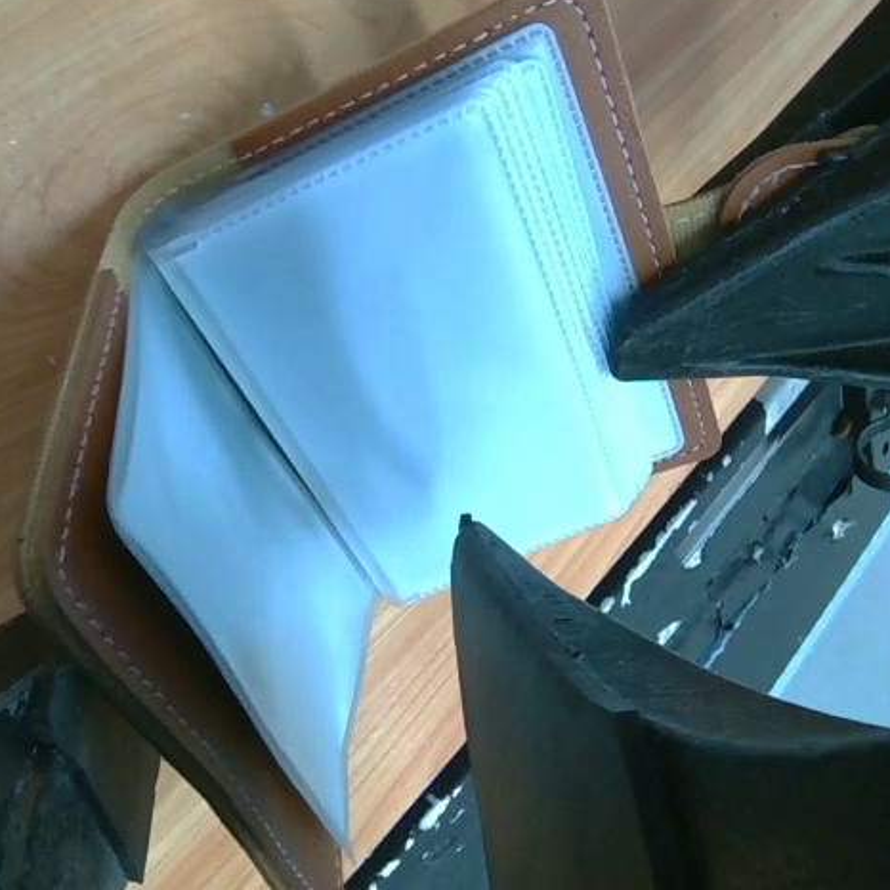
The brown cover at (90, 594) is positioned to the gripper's left.
